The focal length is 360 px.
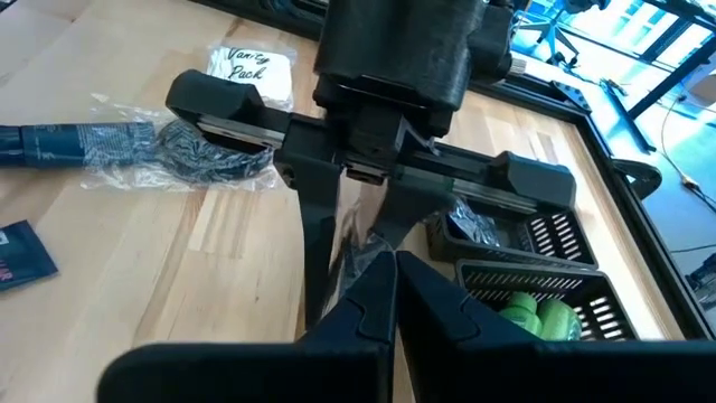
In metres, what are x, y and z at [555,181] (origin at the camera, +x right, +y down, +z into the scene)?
(0.080, -0.009, 0.152)

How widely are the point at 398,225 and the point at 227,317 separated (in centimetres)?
15.3

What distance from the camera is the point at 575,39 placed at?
11.489 feet

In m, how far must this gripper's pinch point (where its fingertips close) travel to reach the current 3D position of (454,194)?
0.058

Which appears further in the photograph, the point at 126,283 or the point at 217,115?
the point at 126,283

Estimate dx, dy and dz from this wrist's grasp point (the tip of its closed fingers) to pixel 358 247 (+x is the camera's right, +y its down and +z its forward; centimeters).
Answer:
(-1.4, 0.2, 5.3)

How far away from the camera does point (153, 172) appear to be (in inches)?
11.34

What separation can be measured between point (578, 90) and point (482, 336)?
2.275 ft

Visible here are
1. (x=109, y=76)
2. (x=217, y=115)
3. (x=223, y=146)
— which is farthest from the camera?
(x=109, y=76)

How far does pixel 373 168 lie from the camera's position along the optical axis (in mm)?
164

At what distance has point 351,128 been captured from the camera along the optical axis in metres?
0.152

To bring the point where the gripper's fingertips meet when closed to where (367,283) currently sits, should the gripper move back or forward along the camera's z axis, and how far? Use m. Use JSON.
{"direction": "back", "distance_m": 0.028}

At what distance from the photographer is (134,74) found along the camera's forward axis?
1.134 feet

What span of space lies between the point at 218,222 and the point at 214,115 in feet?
0.496

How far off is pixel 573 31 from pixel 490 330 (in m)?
4.269

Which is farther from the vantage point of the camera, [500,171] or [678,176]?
[678,176]

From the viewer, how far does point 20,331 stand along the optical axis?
0.204 metres

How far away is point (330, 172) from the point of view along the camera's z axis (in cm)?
15.2

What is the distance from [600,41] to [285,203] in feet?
14.265

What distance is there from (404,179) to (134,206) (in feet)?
0.731

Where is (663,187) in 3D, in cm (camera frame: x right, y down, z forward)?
(197.3, -10.0, 237.3)

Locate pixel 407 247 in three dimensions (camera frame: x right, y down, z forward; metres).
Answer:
(0.038, 0.041, 0.329)

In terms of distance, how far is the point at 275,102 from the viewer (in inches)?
14.58

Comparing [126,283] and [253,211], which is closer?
[126,283]

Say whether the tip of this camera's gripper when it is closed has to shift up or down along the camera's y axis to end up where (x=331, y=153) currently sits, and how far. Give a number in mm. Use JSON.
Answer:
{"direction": "up", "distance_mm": 39}

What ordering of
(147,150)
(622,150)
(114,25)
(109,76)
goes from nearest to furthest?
1. (147,150)
2. (109,76)
3. (114,25)
4. (622,150)

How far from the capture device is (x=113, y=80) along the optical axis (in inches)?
13.14
